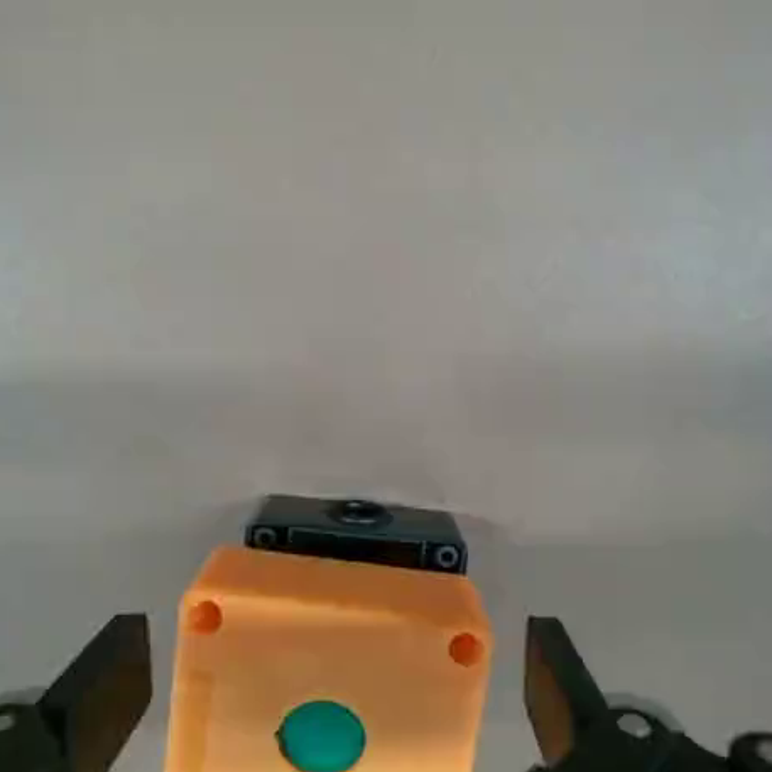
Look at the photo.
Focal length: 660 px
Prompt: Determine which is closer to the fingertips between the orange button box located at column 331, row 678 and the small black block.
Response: The orange button box.

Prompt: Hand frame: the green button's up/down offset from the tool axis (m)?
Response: Down: 0.027m.

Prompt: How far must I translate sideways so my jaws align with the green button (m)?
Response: Left: 0.004m.

